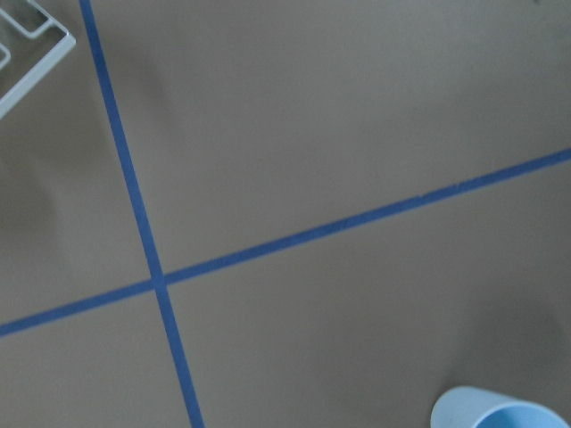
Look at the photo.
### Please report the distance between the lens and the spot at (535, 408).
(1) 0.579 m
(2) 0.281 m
2

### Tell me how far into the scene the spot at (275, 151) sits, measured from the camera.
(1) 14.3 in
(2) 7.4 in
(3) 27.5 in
1

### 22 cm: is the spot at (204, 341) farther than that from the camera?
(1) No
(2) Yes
2

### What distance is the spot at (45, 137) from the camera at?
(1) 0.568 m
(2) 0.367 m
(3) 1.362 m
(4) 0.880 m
2

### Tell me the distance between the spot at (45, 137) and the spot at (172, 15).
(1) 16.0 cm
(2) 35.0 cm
1

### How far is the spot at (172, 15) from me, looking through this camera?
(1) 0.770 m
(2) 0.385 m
2

